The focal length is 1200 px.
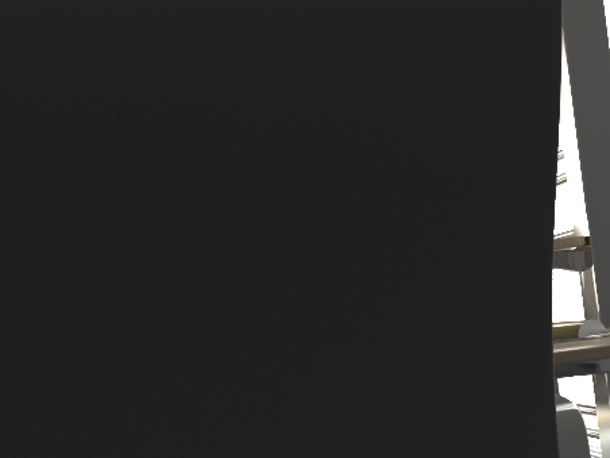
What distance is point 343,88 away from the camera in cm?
92

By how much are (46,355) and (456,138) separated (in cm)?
36

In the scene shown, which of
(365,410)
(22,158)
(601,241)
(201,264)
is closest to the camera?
(22,158)

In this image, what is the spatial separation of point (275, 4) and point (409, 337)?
29cm

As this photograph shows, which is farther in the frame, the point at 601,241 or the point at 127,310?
the point at 601,241

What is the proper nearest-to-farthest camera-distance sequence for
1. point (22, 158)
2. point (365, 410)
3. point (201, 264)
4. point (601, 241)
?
1. point (22, 158)
2. point (201, 264)
3. point (365, 410)
4. point (601, 241)

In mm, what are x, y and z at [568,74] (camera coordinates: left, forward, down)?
(-417, 1905, -242)

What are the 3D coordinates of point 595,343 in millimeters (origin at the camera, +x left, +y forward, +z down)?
(-370, 1510, 146)

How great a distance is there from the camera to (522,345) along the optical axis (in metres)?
1.02

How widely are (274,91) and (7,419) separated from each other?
0.31m

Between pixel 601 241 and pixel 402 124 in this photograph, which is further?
pixel 601 241

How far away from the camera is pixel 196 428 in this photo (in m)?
0.92

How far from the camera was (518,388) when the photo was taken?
102cm

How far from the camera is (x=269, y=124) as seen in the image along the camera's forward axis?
906mm

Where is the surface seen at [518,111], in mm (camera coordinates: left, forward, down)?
(-175, 982, -95)

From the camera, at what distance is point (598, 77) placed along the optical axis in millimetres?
1908

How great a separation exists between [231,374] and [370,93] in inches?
9.5

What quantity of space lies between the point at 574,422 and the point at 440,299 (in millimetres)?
196

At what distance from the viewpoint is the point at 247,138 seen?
0.90 metres

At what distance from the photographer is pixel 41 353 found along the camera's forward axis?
873 mm

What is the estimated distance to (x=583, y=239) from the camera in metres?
1.88

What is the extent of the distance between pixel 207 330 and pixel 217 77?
19cm
